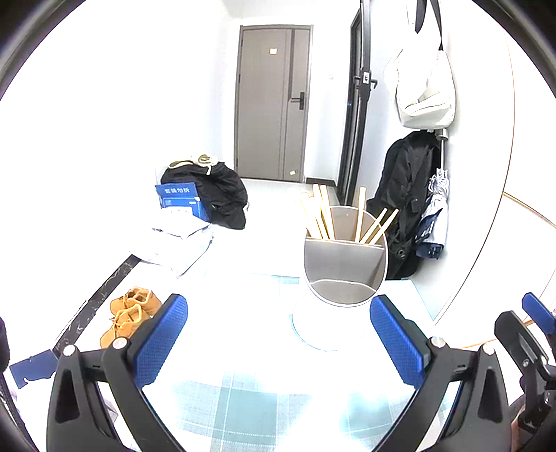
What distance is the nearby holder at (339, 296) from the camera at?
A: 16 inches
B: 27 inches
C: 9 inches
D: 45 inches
C
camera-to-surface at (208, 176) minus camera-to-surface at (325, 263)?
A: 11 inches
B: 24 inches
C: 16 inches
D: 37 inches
D
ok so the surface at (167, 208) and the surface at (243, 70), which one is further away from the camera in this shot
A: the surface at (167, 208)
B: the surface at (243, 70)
B
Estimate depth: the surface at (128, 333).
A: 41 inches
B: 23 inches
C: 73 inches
B
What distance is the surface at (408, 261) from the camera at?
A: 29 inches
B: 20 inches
B
